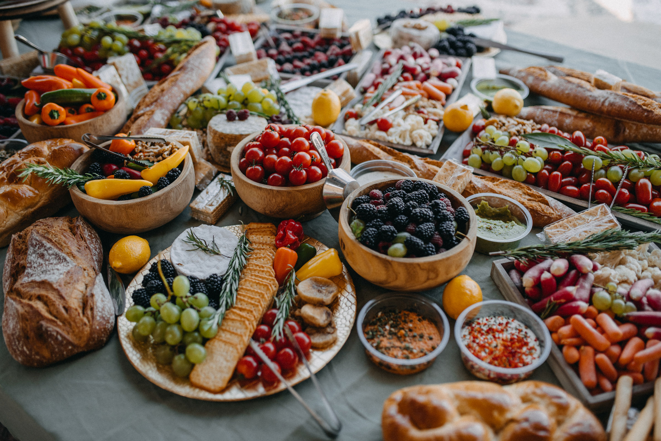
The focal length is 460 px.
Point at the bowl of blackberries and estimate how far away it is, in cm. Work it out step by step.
Location: (406, 233)
Opposite edges: (339, 228), (475, 237)
Size in pixels = √((475 - 339)² + (237 - 228)²) = 136 px
True size ≈ 18.9 cm
Distance = focal length · true size / size in pixels = 460 · 18.9 / 136 = 63.9 cm
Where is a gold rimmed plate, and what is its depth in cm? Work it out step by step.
Location: (236, 386)
Opposite edges: (129, 358), (353, 325)
Size in pixels = √((353 - 129)² + (358 - 325)²) = 226 px
True size ≈ 29.6 cm
Distance = focal length · true size / size in pixels = 460 · 29.6 / 226 = 60.2 cm
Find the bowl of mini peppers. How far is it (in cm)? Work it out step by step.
Location: (68, 105)
Opposite edges: (17, 106), (121, 105)
Size in pixels = √((121 - 17)² + (106 - 105)²) = 104 px
True size ≈ 20.8 cm
Distance = focal length · true size / size in pixels = 460 · 20.8 / 104 = 92.0 cm
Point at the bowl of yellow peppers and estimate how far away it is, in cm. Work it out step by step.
Location: (132, 188)
Opposite edges: (70, 192), (194, 183)
Size in pixels = √((194 - 70)² + (192 - 183)²) = 124 px
True size ≈ 20.4 cm
Distance = focal length · true size / size in pixels = 460 · 20.4 / 124 = 75.7 cm
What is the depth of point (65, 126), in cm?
87.1
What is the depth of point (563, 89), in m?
1.040
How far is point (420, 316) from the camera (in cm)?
65.0
